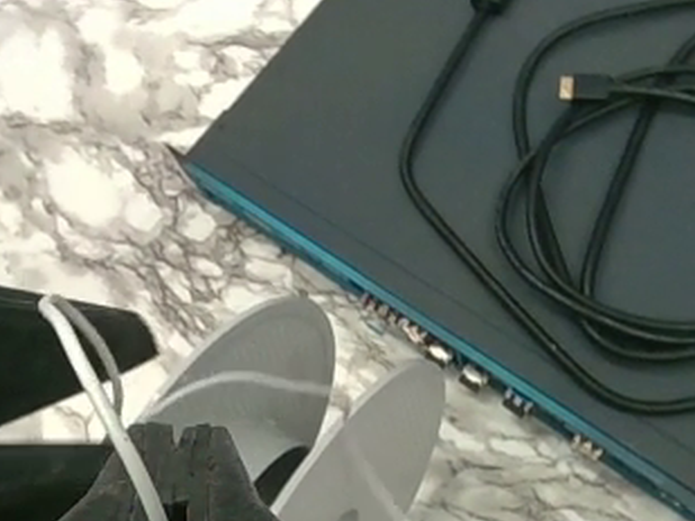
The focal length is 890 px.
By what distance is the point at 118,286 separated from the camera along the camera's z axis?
578mm

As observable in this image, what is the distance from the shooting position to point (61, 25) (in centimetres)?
69.1

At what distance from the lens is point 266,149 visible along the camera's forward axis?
549mm

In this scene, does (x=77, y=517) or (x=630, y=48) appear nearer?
(x=77, y=517)

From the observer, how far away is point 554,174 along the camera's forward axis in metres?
0.502

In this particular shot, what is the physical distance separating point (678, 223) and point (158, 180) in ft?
1.073

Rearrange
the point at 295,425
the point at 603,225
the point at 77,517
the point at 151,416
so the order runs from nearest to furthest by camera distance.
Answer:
the point at 77,517 → the point at 151,416 → the point at 295,425 → the point at 603,225

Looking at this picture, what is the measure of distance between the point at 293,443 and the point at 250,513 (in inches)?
11.70

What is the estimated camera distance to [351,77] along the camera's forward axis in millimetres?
558

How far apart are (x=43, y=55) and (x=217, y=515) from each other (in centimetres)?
65.5

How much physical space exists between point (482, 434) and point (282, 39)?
0.315m

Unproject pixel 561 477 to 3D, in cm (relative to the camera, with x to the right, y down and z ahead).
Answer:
(11.1, 11.5, 47.6)

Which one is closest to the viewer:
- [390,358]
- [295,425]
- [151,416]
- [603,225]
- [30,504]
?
[30,504]

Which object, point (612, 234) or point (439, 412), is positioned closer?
point (439, 412)

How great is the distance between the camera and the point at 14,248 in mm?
609

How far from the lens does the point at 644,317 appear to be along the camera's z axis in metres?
0.444

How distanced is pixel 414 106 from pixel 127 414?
0.256 m

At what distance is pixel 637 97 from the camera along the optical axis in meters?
0.507

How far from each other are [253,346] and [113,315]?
0.596 feet

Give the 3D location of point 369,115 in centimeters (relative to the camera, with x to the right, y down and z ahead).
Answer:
(1.2, -8.6, 54.4)

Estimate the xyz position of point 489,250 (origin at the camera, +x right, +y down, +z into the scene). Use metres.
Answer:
(0.074, -0.004, 0.490)

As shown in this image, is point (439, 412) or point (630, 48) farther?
point (630, 48)

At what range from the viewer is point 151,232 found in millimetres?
591
